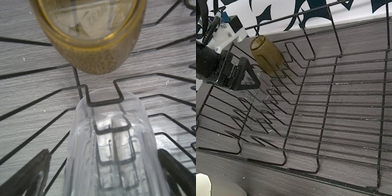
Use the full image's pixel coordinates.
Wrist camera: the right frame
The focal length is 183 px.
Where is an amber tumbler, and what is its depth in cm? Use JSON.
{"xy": [267, 55], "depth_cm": 48.3}
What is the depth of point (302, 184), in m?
0.36
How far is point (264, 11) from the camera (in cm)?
64.5
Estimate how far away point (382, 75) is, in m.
0.39
